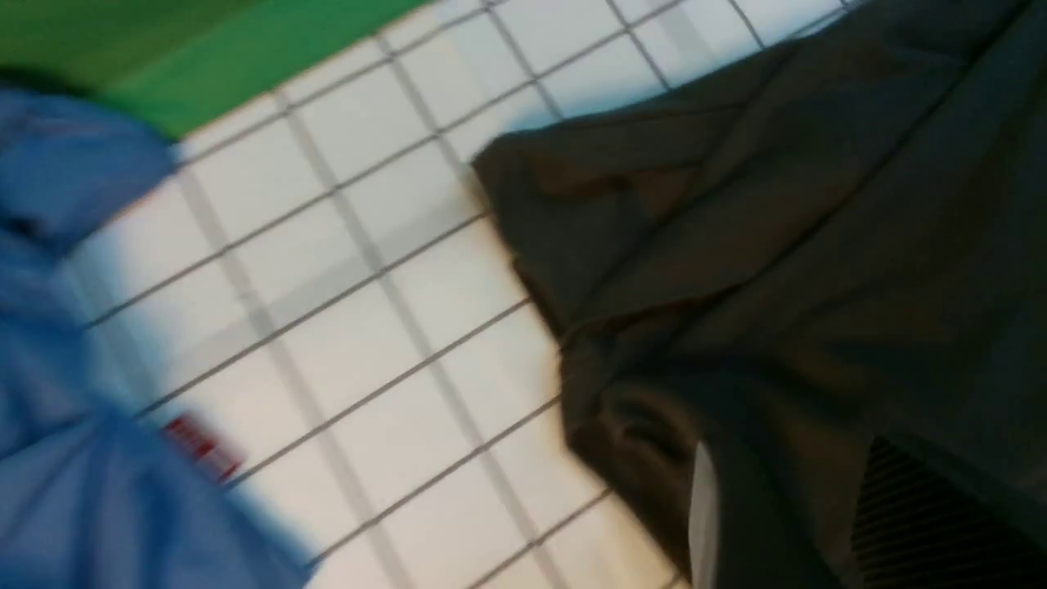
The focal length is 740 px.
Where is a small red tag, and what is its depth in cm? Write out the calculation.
Location: (194, 436)
Edge pixels: (173, 419), (234, 472)
Apparent size = sqrt((234 - 173)^2 + (472 - 419)^2) = 81 px
Real size ≈ 2.9 cm
Distance from the camera = focal length * real size / apparent size = 740 * 2.9 / 81 = 26.5 cm
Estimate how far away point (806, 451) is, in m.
0.26
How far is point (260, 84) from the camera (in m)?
0.29
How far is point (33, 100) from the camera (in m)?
0.27
